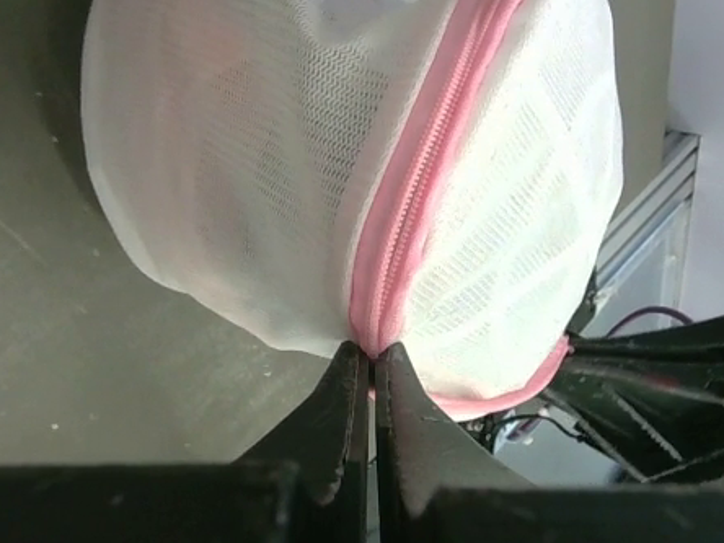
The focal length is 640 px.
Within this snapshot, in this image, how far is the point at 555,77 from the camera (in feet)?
0.476

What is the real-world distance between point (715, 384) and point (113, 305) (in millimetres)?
247

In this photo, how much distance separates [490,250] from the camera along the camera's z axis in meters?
0.154

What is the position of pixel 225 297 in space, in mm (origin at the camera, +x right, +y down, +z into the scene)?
(-39, 7, 181)

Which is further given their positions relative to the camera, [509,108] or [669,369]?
[669,369]

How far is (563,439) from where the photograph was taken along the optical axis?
27.30 inches

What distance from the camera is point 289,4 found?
0.146m

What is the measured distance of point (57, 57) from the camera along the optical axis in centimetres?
22.2

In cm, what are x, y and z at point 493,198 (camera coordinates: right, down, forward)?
(3.0, -1.7, 14.6)

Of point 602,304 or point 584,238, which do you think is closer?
point 584,238

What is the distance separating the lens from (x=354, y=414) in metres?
0.098

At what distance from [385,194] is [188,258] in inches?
3.21

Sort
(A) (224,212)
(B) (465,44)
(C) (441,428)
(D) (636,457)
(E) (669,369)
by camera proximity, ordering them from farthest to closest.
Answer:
(D) (636,457), (E) (669,369), (A) (224,212), (B) (465,44), (C) (441,428)

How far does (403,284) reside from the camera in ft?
0.437

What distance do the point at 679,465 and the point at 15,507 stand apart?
0.949ft

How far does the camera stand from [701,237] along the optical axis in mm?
735

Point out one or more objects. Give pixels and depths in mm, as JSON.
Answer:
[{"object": "bag", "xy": [330, 126], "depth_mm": 134}, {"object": "faint pink tint", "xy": [222, 62], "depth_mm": 157}]

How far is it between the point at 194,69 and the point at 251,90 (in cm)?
2.4
